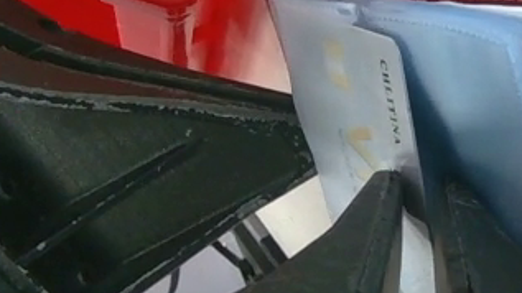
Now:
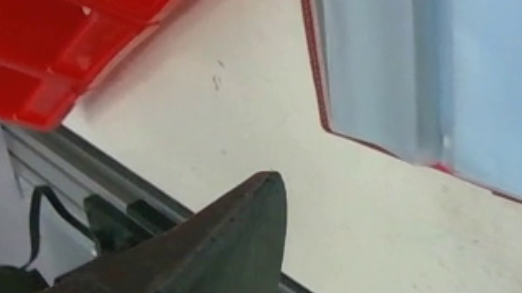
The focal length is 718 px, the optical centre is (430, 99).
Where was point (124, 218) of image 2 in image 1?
[257, 248]
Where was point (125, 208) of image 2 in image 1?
[260, 240]
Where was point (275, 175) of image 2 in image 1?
moved
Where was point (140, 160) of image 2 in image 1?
hidden
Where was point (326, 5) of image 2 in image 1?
hidden
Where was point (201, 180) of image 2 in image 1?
[290, 238]
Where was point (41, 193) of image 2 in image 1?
hidden
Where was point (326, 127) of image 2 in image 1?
hidden
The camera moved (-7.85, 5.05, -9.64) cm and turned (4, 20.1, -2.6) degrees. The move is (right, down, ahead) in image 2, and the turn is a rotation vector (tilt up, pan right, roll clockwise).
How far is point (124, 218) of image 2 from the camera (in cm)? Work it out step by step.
Same point in image 1: (257, 248)
Lens distortion: small
With the camera's turn undone = (257, 248) rotated by (-4, -20.1, 2.6) degrees = (-65, 316)
Shift in x = -65 − 124 = -189 px
Pixels from centre = -65 − 430 = -495 px
Depth = (focal length × move right − pixels from centre × move ahead) / shift = (718 × (-7.85) − (-495) × (-9.64)) / (-189) = (-5636.3 − 4771.8) / (-189) = -10408.1 / (-189) = 55.1 cm
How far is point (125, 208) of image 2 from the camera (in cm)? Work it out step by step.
Same point in image 1: (260, 240)
Lens distortion: small
With the camera's turn undone = (260, 240) rotated by (-4, -20.1, 2.6) degrees = (-60, 306)
Shift in x = -60 − 125 = -185 px
Pixels from centre = -60 − 430 = -490 px
Depth = (focal length × move right − pixels from centre × move ahead) / shift = (718 × (-7.85) − (-490) × (-9.64)) / (-185) = (-5636.3 − 4723.6) / (-185) = -10359.9 / (-185) = 56.0 cm
